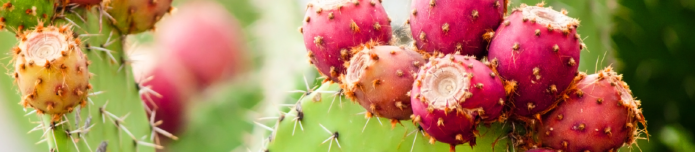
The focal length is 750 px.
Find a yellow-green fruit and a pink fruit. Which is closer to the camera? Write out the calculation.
Yellow-green fruit: pixel (51, 71), depth ≈ 48.1 cm
Pink fruit: pixel (536, 57), depth ≈ 40.1 cm
Comparison: 40.1 < 48.1
Answer: pink fruit
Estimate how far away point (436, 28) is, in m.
0.423
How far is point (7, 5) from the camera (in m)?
0.513
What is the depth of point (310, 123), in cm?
54.3
